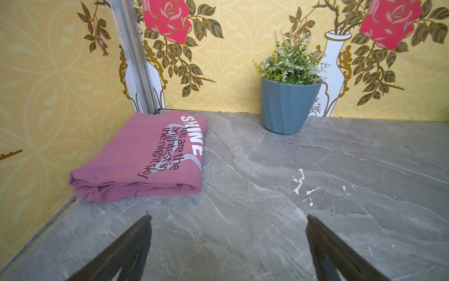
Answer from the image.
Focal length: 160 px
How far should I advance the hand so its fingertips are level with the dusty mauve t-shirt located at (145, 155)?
18.3 centimeters
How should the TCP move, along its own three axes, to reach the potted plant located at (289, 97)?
right: 13.3 centimeters, up: 0.8 centimeters, forward: 26.6 centimeters
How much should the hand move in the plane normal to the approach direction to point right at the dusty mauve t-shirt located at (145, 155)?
left: 14.9 centimeters, down: 7.3 centimeters
